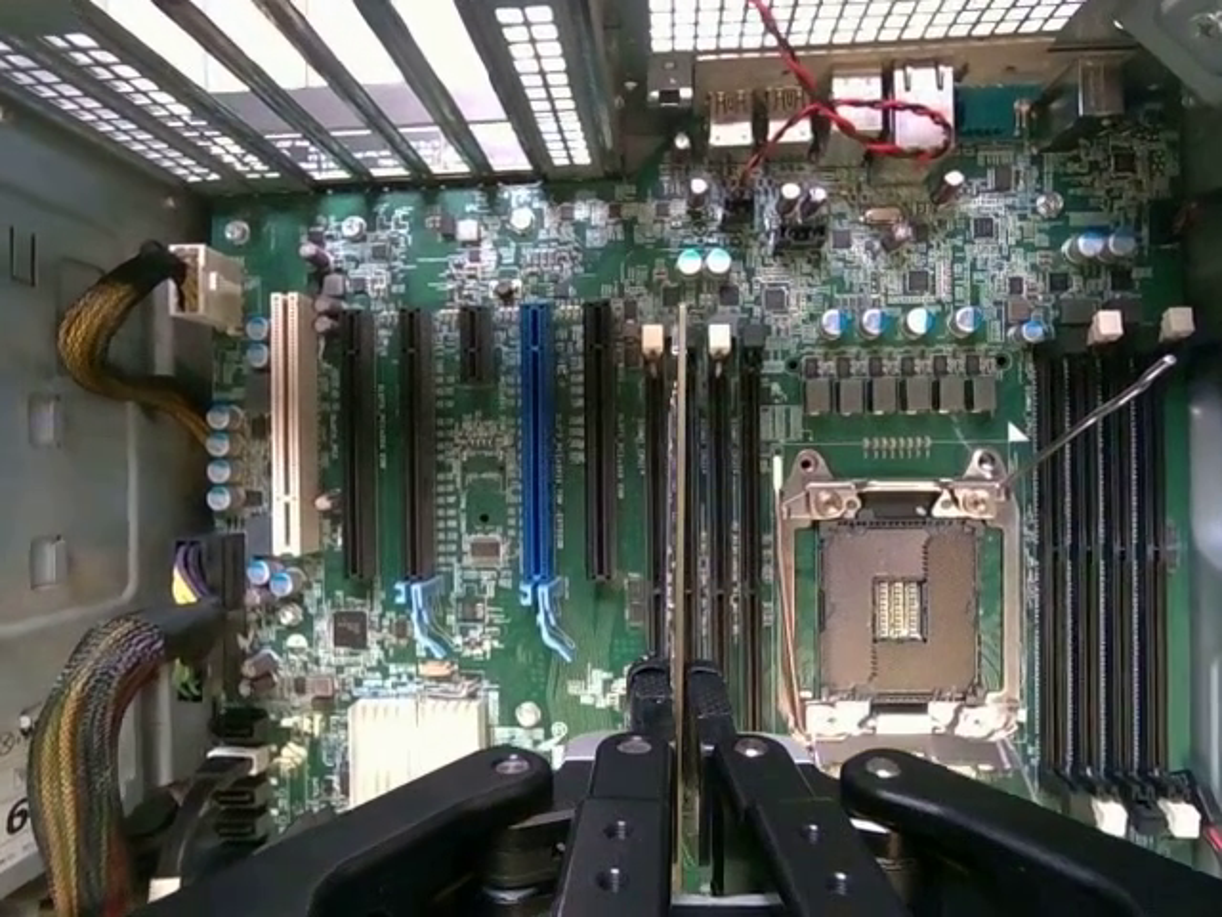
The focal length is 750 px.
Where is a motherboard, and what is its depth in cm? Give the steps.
Pixel: (468, 381)
Endpoints: (212, 459), (1180, 455)
Size in pixels = sqrt((1180 - 212)^2 + (459 - 455)^2) = 968 px
True size ≈ 31.5 cm
Distance from the camera = focal length * true size / size in pixels = 750 * 31.5 / 968 = 24.4 cm
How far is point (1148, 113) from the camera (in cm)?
23.7
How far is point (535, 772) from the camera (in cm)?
10.0
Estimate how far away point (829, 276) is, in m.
0.24
